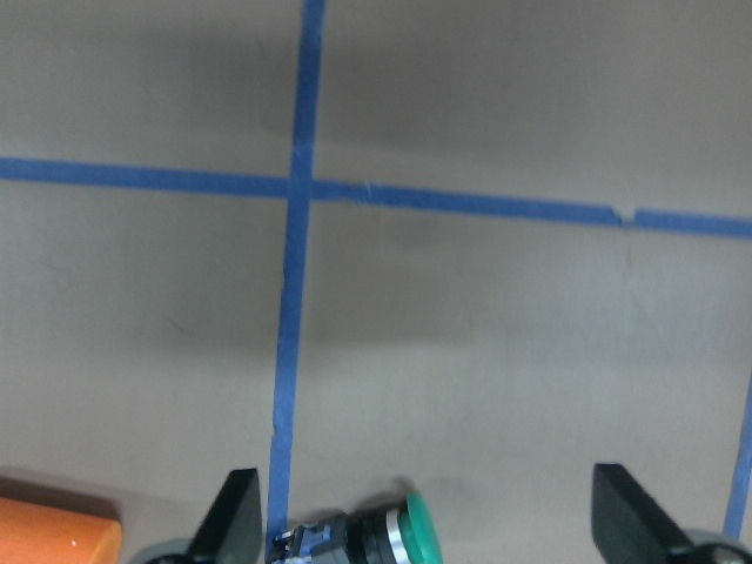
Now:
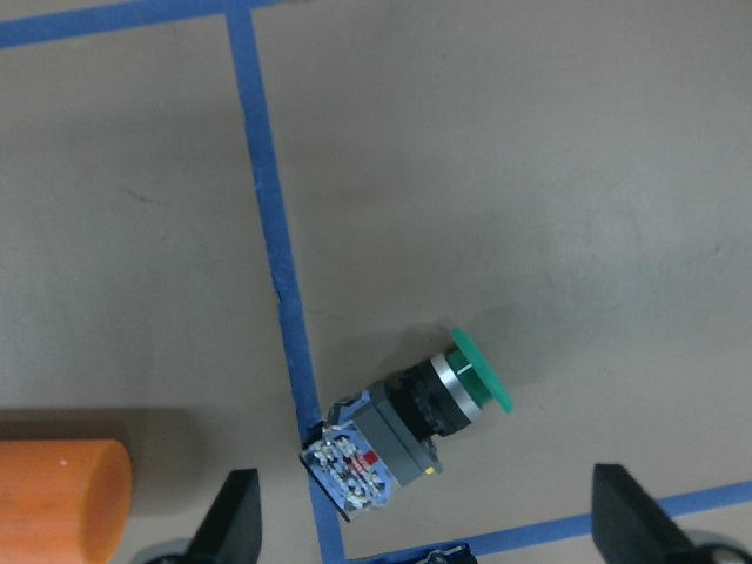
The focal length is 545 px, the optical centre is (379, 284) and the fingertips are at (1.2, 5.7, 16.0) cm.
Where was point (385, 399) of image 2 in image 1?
[342, 546]
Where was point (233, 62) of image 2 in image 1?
[285, 238]
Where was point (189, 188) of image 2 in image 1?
[223, 330]
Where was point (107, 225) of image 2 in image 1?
[146, 345]
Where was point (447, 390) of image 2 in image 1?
[391, 548]
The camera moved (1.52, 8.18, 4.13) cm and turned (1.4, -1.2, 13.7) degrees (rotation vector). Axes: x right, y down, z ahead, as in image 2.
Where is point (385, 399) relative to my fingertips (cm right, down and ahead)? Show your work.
Match in image 1: (342, 546)
Lens distortion: small
Without the rotation = (342, 546) rotated by (-1.4, 1.2, -13.7) degrees = (418, 562)
Disparity in y = 562 − 399 = 163 px
Pixels from centre = 562 − 284 = 278 px
Depth = (focal length × move down − pixels from centre × move ahead) ÷ disparity = (545 × 8.18 − 278 × 4.13) ÷ 163 = (4458.1 − 1148.14) ÷ 163 = 3309.96 ÷ 163 = 20.3 cm
Right of the camera = (x − centre x) × depth ÷ focal length = (385 − 379) × 20.3 ÷ 545 = 0.2 cm
Down from the camera = (y − centre y) × depth ÷ focal length = (399 − 284) × 20.3 ÷ 545 = 4.3 cm
Offset = (right, down, depth) − fingertips = (0.2, 4.3, 20.3) − (1.2, 5.7, 16.0) = (-1.0, -1.4, 4.3) cm
Is that point where the fingertips would close? no
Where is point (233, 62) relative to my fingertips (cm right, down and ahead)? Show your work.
Match in image 1: (285, 238)
Lens distortion: small
Without the rotation = (285, 238) rotated by (-1.4, 1.2, -13.7) degrees = (290, 273)
Disparity in y = 273 − 62 = 211 px
Pixels from centre = 273 − 284 = -11 px
Depth = (focal length × move down − pixels from centre × move ahead) ÷ disparity = (545 × 8.18 − (-11) × 4.13) ÷ 211 = (4458.1 − (-45.43)) ÷ 211 = 4503.53 ÷ 211 = 21.3 cm
Right of the camera = (x − centre x) × depth ÷ focal length = (233 − 379) × 21.3 ÷ 545 = -5.7 cm
Down from the camera = (y − centre y) × depth ÷ focal length = (62 − 284) × 21.3 ÷ 545 = -8.7 cm
Offset = (right, down, depth) − fingertips = (-5.7, -8.7, 21.3) − (1.2, 5.7, 16.0) = (-6.9, -14.4, 5.3) cm
Is that point where the fingertips would close? no
